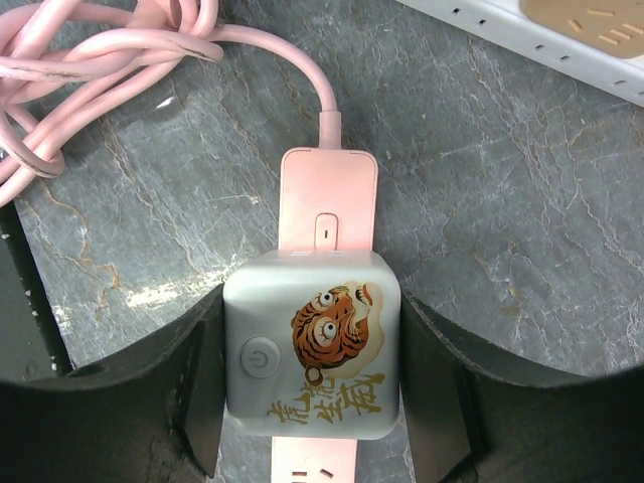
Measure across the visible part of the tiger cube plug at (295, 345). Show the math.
True span: about 5.4 cm
Opposite edges: (226, 345), (397, 345)
Apparent span = 397 - 226 = 171 px
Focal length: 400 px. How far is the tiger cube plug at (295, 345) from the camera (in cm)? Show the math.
Distance = focal length * true span / apparent span = 400 * 5.4 / 171 = 12.6 cm
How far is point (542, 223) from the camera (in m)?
0.209
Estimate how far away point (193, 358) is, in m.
0.099
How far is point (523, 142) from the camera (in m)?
0.202
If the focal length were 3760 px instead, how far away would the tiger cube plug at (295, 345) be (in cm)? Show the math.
Distance = focal length * true span / apparent span = 3760 * 5.4 / 171 = 118.7 cm
